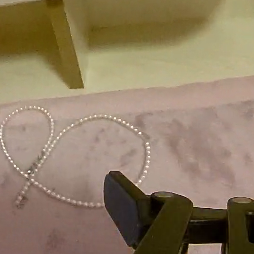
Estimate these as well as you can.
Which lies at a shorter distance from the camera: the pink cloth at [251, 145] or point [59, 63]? pink cloth at [251, 145]
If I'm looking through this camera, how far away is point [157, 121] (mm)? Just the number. 254
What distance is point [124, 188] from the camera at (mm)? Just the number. 115
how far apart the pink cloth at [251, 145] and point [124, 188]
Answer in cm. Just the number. 14
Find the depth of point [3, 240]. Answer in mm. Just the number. 199
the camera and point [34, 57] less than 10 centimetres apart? no
